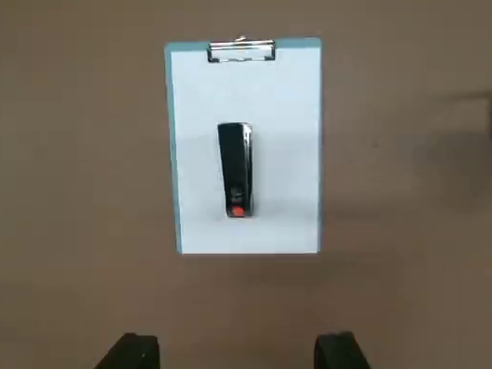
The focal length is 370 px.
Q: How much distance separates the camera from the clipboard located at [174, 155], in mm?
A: It's roughly 544 millimeters from the lens.
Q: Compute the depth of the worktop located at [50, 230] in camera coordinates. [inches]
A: I'd say 22.7 inches.
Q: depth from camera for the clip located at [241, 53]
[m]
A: Estimated at 0.509 meters.
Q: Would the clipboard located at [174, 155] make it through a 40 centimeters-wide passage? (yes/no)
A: Yes.
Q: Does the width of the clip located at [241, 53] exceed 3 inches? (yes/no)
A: No.
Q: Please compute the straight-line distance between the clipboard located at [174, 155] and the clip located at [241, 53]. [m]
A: They're about 0.172 meters apart.
